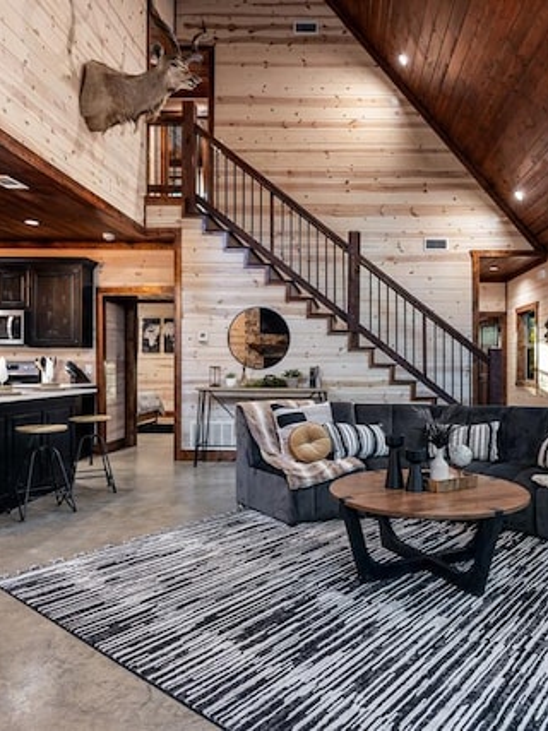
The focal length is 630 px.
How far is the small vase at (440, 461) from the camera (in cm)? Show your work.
Edges: (440, 448), (440, 481)
True size ≈ 18.5 cm
Size in the image = 481 - 448 = 33 px
Depth = focal length · true size / size in the image = 630 · 18.5 / 33 = 353.2 cm
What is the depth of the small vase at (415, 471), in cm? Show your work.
Edges: (415, 450), (415, 492)
True size ≈ 23.1 cm
Size in the image = 492 - 450 = 42 px
Depth = focal length · true size / size in the image = 630 · 23.1 / 42 = 346.5 cm
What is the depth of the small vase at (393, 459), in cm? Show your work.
Edges: (394, 435), (394, 489)
True size ≈ 30.4 cm
Size in the image = 489 - 435 = 54 px
Depth = focal length · true size / size in the image = 630 · 30.4 / 54 = 354.7 cm
